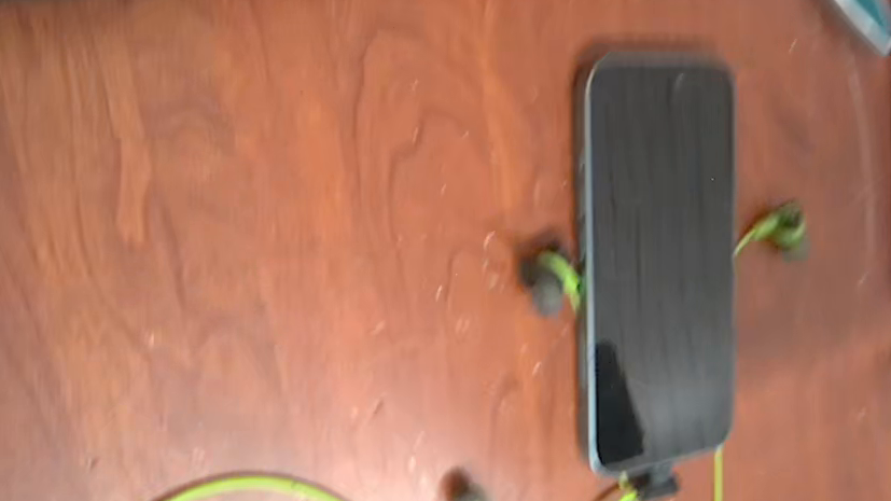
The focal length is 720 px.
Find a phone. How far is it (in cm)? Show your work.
Pixel: (657, 98)
Edge pixels: (656, 53), (656, 465)
Apparent span = 465 - 53 = 412 px
Physical span ≈ 14.9 cm
Depth = focal length · physical span / apparent span = 720 · 14.9 / 412 = 26.0 cm
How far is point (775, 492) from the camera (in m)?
0.320
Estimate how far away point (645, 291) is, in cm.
27.5
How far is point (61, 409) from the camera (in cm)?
20.3
